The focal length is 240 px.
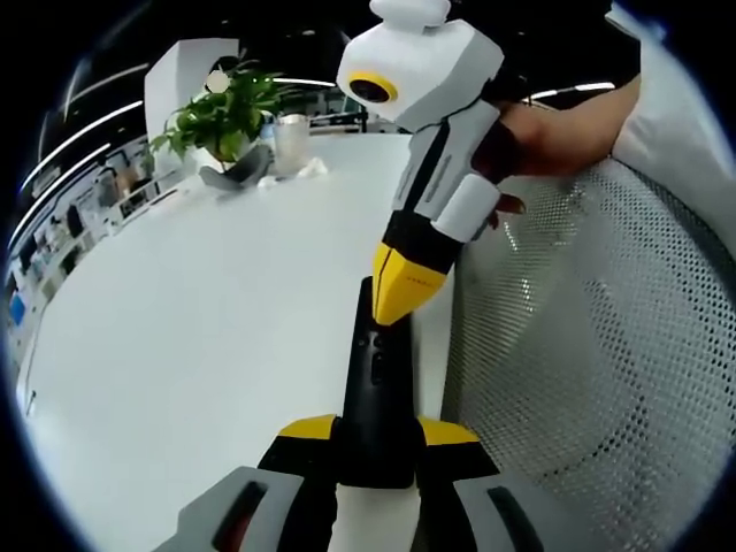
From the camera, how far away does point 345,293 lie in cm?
19.9

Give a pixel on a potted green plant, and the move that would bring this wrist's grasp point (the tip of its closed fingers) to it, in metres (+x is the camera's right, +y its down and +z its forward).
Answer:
(225,116), offset (-0.333, -0.436, 0.214)

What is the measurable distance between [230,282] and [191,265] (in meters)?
0.09

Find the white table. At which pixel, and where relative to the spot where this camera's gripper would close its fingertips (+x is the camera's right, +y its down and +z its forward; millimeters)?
[207,345], offset (-136, -10, 31)

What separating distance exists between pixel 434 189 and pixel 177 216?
1.812ft

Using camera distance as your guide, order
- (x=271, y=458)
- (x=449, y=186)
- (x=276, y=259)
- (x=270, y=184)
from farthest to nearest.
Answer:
(x=270, y=184) → (x=276, y=259) → (x=449, y=186) → (x=271, y=458)

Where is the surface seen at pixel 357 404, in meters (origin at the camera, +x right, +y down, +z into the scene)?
(-0.013, 0.059, 0.121)

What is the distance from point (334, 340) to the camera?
0.17 metres

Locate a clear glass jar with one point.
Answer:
(291, 145)

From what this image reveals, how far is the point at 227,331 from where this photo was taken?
0.17 m

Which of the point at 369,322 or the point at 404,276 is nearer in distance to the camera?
the point at 404,276

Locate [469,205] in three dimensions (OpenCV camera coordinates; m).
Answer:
(0.037, -0.037, 0.091)

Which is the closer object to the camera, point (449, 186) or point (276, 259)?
point (449, 186)

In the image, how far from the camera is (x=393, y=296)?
5.16 inches

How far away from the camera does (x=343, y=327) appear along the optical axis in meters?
0.17

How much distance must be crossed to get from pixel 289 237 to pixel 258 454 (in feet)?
0.77

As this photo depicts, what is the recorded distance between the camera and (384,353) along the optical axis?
14.1 cm

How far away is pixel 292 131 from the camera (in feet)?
1.34

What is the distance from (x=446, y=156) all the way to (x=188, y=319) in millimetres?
239

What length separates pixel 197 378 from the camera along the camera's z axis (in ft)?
0.44
